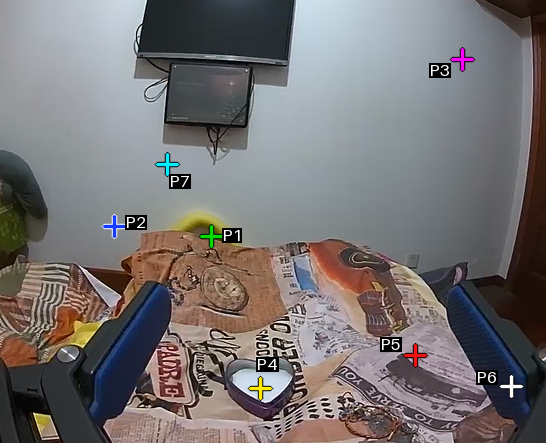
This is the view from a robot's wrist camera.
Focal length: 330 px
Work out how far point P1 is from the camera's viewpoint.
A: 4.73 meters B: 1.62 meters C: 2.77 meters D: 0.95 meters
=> B: 1.62 meters
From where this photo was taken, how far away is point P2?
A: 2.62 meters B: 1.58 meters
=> B: 1.58 meters
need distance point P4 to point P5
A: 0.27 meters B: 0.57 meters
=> A: 0.27 meters
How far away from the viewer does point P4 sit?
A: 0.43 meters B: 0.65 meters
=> A: 0.43 meters
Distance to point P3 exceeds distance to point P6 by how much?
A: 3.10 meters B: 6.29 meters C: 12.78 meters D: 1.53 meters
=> D: 1.53 meters
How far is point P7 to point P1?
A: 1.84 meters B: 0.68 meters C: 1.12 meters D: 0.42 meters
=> D: 0.42 meters
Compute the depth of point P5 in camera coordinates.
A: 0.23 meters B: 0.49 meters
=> B: 0.49 meters
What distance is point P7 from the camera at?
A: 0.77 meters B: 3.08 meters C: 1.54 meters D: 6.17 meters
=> C: 1.54 meters
